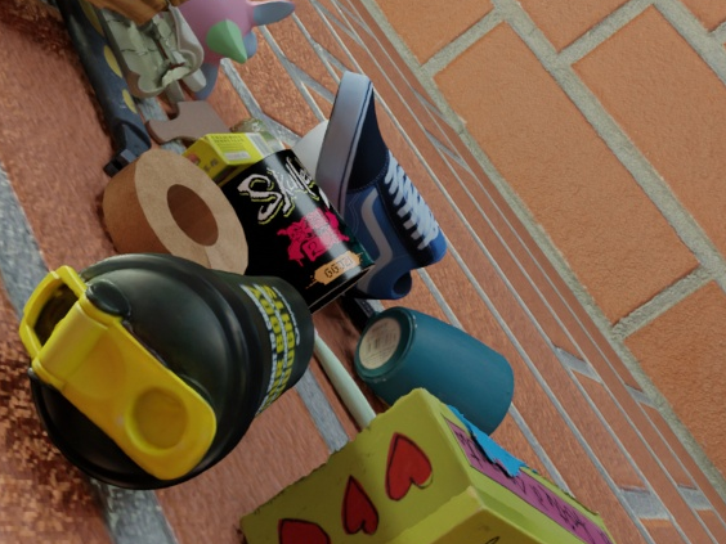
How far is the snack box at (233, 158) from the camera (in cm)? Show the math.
Edges: (200, 169), (258, 133)
Real span parallel to the image plane ≈ 5.2 cm
Span in pixels = √((258 - 200)² + (169 - 133)²) = 68 px
Focal length ≈ 1180 px
Distance = focal length × real span / span in pixels = 1180 × 5.2 / 68 = 90.2 cm
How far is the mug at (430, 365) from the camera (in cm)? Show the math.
Edges: (356, 345), (514, 390)
Real span parallel to the image plane ≈ 12.7 cm
Span in pixels = √((514 - 356)² + (390 - 345)²) = 164 px
Distance = focal length × real span / span in pixels = 1180 × 12.7 / 164 = 91.4 cm
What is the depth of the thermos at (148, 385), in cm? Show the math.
Edges: (19, 337), (313, 337)
Real span parallel to the image plane ≈ 13.6 cm
Span in pixels = 313 - 19 = 294 px
Distance = focal length × real span / span in pixels = 1180 × 13.6 / 294 = 54.6 cm
